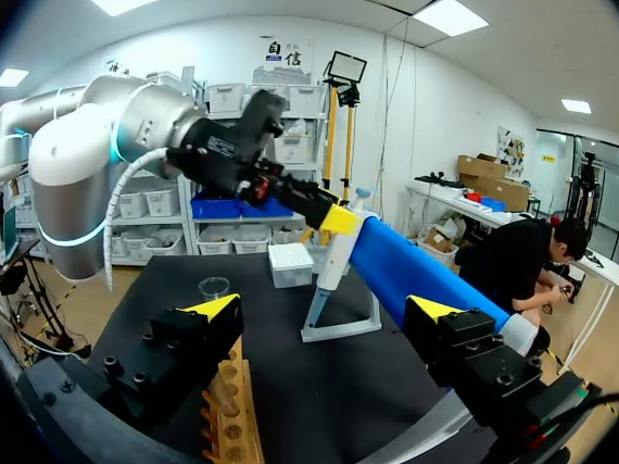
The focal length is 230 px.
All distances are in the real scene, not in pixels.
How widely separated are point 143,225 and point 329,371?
2.439m

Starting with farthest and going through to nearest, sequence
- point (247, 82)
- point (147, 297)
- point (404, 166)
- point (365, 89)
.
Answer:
point (404, 166)
point (365, 89)
point (247, 82)
point (147, 297)

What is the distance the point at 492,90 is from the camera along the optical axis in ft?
7.769

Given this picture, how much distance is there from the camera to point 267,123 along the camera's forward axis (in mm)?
201

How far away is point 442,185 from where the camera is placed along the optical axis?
1.941 metres

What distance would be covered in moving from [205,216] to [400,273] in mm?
1782

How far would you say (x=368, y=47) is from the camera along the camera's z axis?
6.349 ft

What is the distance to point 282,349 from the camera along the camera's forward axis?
392mm

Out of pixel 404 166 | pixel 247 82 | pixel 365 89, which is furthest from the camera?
pixel 404 166

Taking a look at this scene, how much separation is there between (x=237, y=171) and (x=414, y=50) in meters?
3.215

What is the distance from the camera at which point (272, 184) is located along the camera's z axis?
0.693 ft

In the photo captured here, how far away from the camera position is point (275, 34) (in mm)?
1716

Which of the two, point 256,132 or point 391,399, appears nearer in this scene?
point 256,132

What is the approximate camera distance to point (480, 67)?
193.7 centimetres

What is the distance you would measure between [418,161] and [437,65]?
4.790 feet

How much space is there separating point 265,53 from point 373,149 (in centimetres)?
160.3

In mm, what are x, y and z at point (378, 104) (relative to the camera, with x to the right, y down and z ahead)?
(766, -1435, 2221)

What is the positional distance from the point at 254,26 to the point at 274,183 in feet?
8.522

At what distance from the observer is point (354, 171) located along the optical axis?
244.5cm

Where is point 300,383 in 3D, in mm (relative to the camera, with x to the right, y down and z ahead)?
(-20, 252, 322)

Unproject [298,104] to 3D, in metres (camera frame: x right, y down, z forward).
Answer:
(-0.104, -1.005, 1.621)

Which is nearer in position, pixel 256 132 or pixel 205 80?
pixel 256 132
